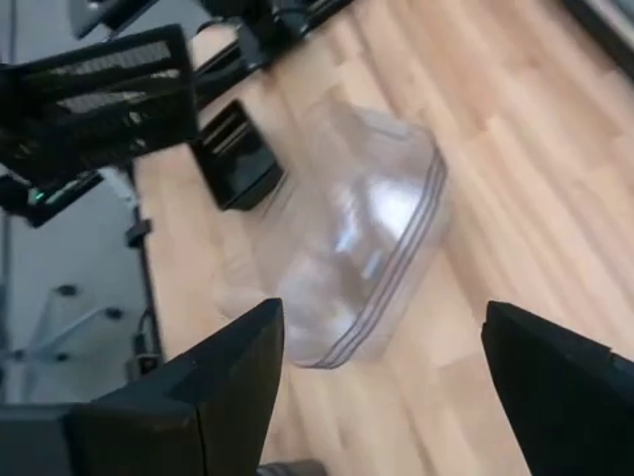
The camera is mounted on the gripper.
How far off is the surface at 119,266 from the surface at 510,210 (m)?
Roughly 2.005 meters
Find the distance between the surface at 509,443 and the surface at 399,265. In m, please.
Roughly 0.218 meters
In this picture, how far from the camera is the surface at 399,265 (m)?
Roughly 0.427 meters
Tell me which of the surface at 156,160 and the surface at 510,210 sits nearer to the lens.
The surface at 510,210
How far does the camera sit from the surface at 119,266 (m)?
Roughly 2.113 meters
